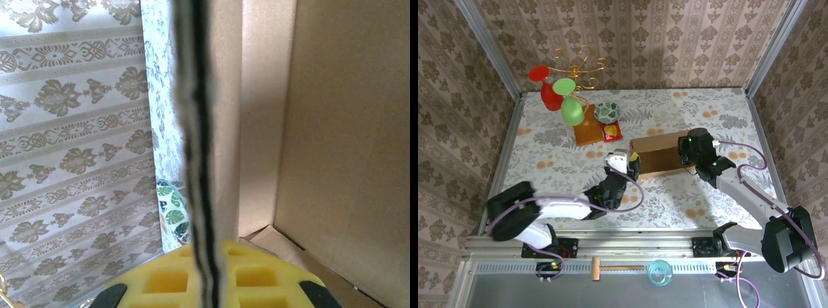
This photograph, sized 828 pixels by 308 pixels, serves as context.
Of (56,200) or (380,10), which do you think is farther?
(56,200)

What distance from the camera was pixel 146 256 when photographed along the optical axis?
0.875m

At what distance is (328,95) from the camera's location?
20.9 cm

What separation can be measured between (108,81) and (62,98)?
0.084 m

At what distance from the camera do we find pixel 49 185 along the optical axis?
0.536 meters

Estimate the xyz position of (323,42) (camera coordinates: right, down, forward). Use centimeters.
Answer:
(9.2, -8.6, 20.0)

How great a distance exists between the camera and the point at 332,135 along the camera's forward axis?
0.710 ft

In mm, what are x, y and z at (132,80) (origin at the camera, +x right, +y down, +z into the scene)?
(-141, -144, 513)

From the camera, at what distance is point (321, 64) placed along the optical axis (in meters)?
0.207

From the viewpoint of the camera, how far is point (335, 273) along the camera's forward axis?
25.4 centimetres

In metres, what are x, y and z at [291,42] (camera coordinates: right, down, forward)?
(0.074, -0.095, 0.222)

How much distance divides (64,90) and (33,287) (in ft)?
1.721

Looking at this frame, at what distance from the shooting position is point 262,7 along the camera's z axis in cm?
19.8

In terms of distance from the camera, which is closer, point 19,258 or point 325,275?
point 325,275

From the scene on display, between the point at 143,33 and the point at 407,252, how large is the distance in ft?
1.529

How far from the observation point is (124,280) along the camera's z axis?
2.62 inches

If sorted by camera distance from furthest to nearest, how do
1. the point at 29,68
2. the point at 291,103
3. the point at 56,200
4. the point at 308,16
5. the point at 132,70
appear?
1. the point at 56,200
2. the point at 132,70
3. the point at 29,68
4. the point at 291,103
5. the point at 308,16

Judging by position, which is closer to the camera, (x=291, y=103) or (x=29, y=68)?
(x=291, y=103)

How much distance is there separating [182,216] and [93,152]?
230 mm

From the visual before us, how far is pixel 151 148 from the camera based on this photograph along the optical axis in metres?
0.634

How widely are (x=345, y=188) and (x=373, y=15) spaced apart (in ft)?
0.430

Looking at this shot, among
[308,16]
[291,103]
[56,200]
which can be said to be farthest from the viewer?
[56,200]

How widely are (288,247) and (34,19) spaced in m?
0.460
